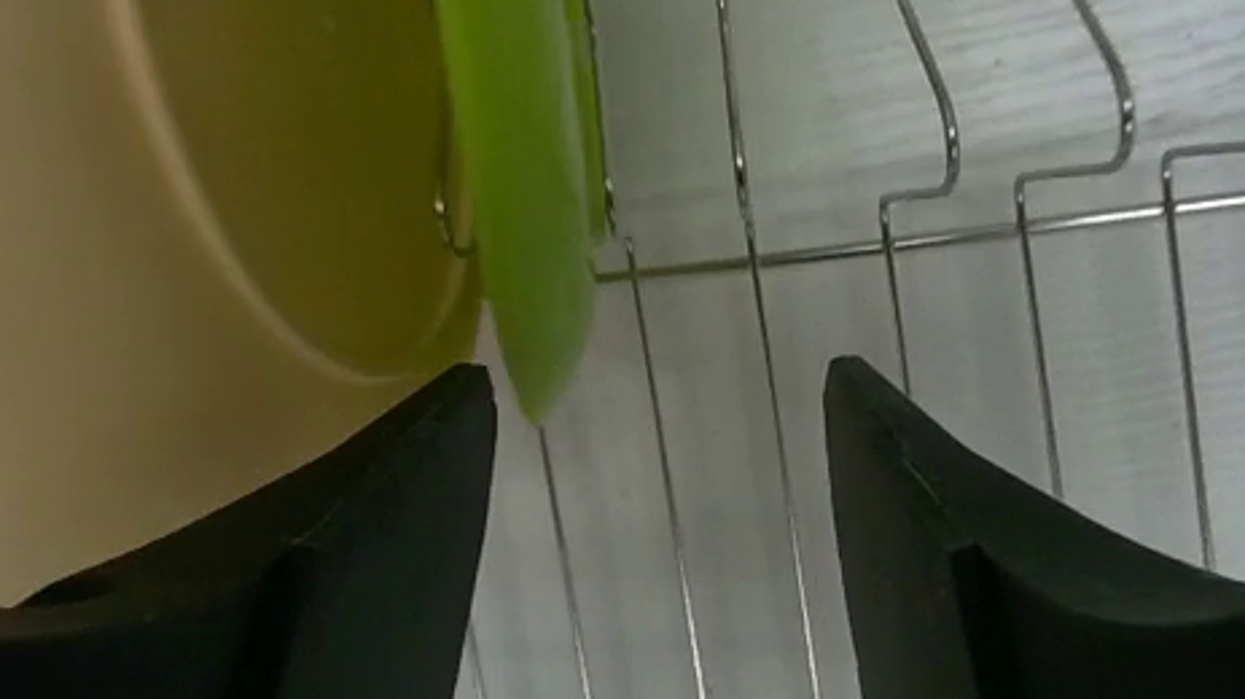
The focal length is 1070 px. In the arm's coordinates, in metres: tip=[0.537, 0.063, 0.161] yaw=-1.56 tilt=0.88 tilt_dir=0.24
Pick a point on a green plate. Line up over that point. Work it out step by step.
Green plate: at (493, 49)
Where the gripper would land: (814, 307)
Gap right in the picture ≈ -0.023 m
Gap up in the picture ≈ 0.048 m
Picture right, in the arm's axes = (cos(yaw), sin(yaw)) = (cos(-1.56), sin(-1.56)) = (0.011, -1.000)
Picture up, in the arm's axes = (-sin(yaw), cos(yaw)) = (1.000, 0.011)
Move = gap right × picture right + gap up × picture up = -0.023 × (0.011, -1.000) + 0.048 × (1.000, 0.011) = (0.048, 0.024) m
Goal = tip + move = (0.537, 0.063) + (0.048, 0.024) = (0.585, 0.087) m
Length of the move = √(0.048² + 0.024²) = 0.054 m
Lined up before the move (within 0.02 m)? 0.054 ≥ 0.02, so no
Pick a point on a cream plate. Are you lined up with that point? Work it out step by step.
Cream plate: at (100, 103)
Where the gripper would land: (814, 307)
Gap right in the picture ≈ -0.047 m
Gap up in the picture ≈ 0.037 m
Picture right, in the arm's axes = (cos(yaw), sin(yaw)) = (cos(-1.56), sin(-1.56)) = (0.011, -1.000)
Picture up, in the arm's axes = (-sin(yaw), cos(yaw)) = (1.000, 0.011)
Move = gap right × picture right + gap up × picture up = -0.047 × (0.011, -1.000) + 0.037 × (1.000, 0.011) = (0.036, 0.047) m
Goal = tip + move = (0.537, 0.063) + (0.036, 0.047) = (0.573, 0.110) m
Length of the move = √(0.036² + 0.047²) = 0.059 m
Lined up (within 0.02 m)? 0.059 ≥ 0.02, so no
